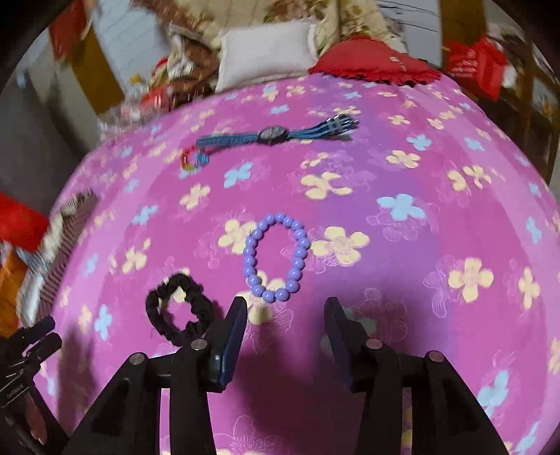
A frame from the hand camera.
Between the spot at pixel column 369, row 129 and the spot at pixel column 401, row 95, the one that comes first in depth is the spot at pixel column 369, row 129.
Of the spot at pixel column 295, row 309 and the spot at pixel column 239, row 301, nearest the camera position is the spot at pixel column 239, row 301.
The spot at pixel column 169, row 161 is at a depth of 32.3 cm.
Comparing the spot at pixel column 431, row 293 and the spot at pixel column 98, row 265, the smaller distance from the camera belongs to the spot at pixel column 431, row 293.
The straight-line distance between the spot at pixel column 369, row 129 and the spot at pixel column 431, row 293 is 24.0 cm.
